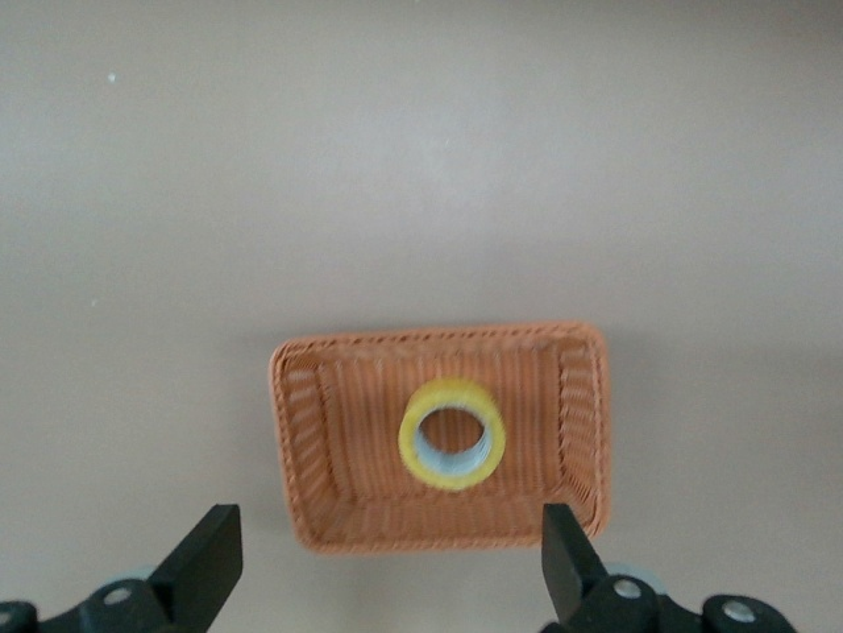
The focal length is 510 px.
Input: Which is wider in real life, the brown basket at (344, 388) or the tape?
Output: brown basket
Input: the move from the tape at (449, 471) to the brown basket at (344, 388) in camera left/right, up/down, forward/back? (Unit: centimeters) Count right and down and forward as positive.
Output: -12, -9, +3
